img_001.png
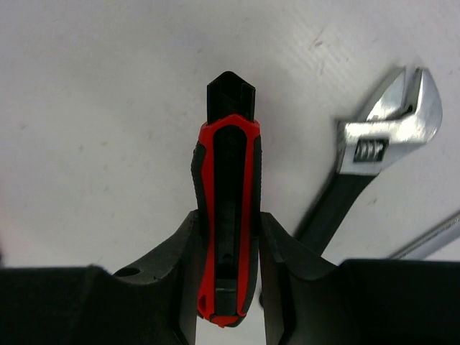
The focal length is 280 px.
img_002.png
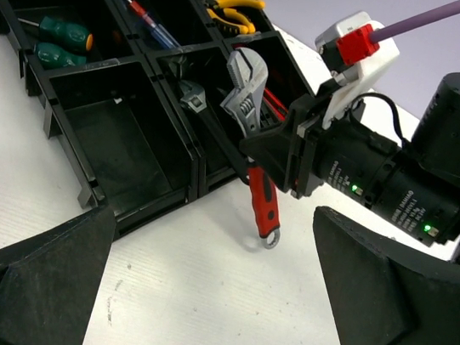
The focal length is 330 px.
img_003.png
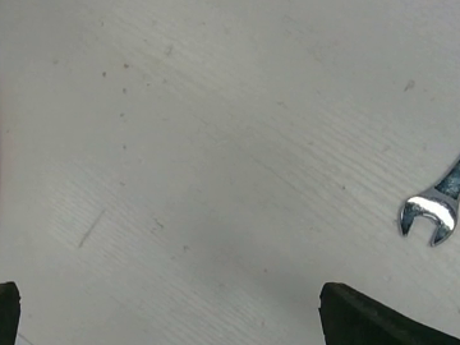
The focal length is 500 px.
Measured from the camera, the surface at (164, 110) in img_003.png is 316 millimeters away.
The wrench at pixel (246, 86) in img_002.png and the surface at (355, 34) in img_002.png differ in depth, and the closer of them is the surface at (355, 34) in img_002.png.
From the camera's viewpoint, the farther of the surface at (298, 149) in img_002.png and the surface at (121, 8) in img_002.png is the surface at (121, 8) in img_002.png.
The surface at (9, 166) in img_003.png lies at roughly 325 millimeters from the camera.
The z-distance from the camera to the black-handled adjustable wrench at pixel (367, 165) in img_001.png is 159 millimeters.
